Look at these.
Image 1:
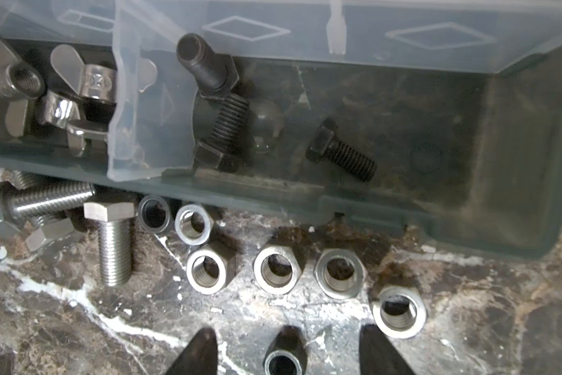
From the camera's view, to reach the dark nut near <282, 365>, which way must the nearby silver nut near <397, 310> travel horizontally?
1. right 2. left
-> 2. left
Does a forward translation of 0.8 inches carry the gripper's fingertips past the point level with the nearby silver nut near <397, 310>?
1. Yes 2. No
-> 2. No
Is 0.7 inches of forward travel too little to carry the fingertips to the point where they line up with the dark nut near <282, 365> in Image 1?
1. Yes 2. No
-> 1. Yes
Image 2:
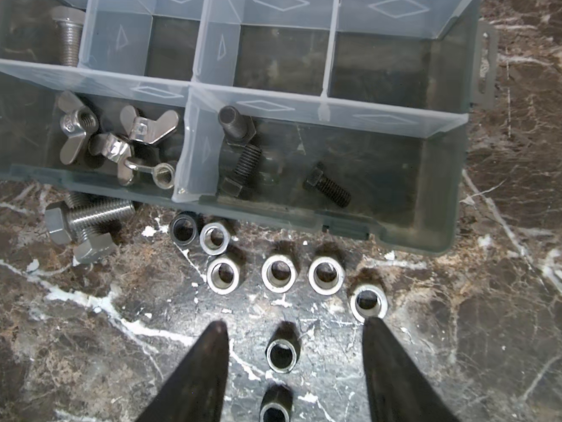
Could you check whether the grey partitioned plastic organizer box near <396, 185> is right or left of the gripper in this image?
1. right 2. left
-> 1. right
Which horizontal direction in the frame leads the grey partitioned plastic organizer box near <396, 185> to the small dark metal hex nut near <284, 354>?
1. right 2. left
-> 2. left
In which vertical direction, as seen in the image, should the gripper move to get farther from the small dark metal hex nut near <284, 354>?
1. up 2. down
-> 1. up
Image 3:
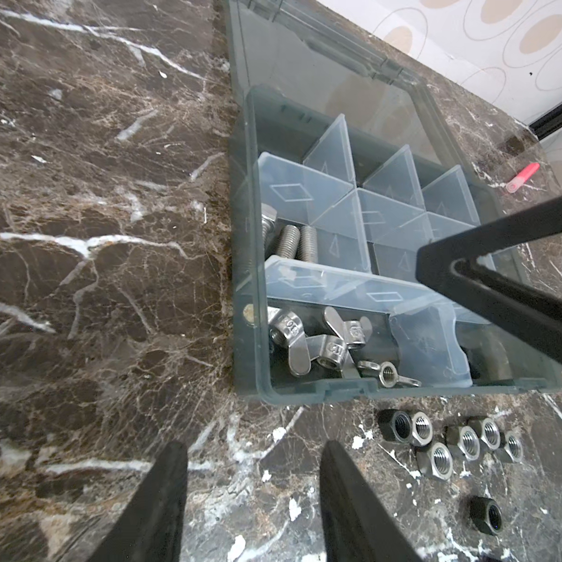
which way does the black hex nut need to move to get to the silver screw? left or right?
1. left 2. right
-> 1. left
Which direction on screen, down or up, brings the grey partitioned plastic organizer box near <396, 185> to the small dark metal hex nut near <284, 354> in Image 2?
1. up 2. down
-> 2. down
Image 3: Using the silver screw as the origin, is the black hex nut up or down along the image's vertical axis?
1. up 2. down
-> 2. down
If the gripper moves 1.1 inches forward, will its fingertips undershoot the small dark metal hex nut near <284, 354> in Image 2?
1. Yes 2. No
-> 1. Yes
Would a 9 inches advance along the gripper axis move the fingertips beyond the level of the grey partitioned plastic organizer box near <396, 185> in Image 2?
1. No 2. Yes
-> 2. Yes
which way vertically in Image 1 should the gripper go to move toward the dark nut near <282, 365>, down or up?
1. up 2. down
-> 2. down
